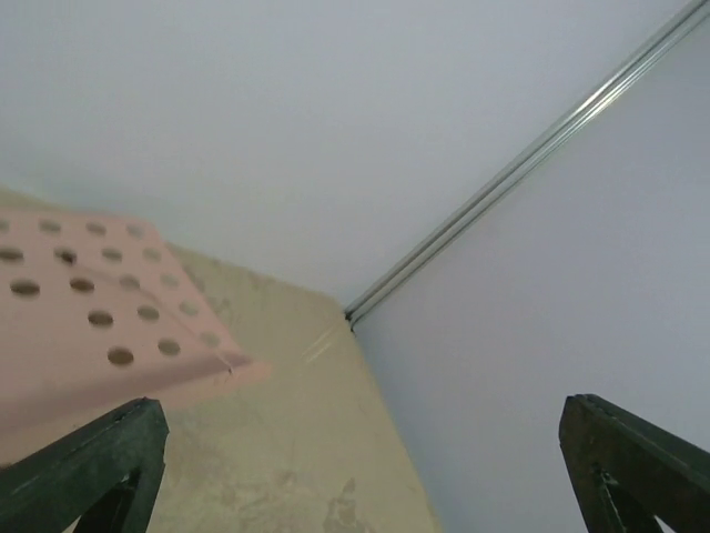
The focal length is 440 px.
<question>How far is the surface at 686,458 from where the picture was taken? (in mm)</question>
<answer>63 millimeters</answer>
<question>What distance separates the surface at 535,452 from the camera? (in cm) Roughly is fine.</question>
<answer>64 centimeters</answer>
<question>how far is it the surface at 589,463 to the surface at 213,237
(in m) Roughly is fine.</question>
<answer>0.61 meters</answer>
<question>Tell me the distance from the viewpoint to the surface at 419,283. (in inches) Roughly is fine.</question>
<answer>33 inches</answer>
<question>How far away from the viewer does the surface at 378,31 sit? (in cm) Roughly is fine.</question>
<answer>49 centimeters</answer>
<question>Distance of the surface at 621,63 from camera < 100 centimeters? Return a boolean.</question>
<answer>true</answer>
